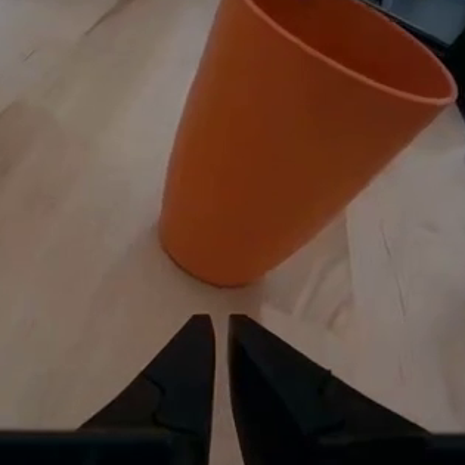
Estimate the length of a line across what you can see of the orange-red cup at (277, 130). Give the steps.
Physical size: about 6.6 cm
Edge pixels: (204, 56), (348, 202)
Apparent size = sqrt((348 - 204)^2 + (202 - 56)^2) = 205 px
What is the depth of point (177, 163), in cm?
17.9
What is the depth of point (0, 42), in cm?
26.3
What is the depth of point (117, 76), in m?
0.285
